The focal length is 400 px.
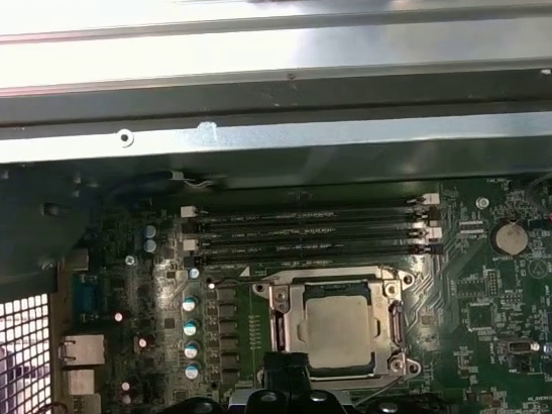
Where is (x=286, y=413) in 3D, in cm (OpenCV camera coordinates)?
(0.3, 5.5, 10.4)

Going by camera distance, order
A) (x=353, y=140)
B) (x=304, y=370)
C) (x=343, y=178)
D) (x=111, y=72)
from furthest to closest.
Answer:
(x=111, y=72) > (x=343, y=178) > (x=304, y=370) > (x=353, y=140)

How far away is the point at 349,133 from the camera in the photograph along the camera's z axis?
111 millimetres

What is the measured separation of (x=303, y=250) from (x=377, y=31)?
0.169 meters

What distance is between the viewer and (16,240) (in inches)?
5.95

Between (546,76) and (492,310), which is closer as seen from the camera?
(546,76)

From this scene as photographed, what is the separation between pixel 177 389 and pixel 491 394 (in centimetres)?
19.8

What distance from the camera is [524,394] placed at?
25.5 centimetres

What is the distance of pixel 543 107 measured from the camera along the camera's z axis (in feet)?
0.374

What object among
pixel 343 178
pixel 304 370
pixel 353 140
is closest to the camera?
pixel 353 140

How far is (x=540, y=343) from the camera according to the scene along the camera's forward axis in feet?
0.845

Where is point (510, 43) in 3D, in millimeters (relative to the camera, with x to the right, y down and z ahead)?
(169, -118, 297)

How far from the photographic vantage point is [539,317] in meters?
0.259

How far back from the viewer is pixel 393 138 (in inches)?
4.39

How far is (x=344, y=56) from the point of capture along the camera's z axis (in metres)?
0.293

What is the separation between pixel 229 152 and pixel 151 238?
0.517ft

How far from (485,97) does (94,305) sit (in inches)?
9.25

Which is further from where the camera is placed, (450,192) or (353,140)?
(450,192)

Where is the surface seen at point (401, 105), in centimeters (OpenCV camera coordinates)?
(3.4, -2.8, 11.2)

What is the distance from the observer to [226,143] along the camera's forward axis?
0.110 meters

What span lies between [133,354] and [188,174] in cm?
12.2

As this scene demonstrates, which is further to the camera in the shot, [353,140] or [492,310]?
[492,310]

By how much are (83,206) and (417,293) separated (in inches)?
8.05
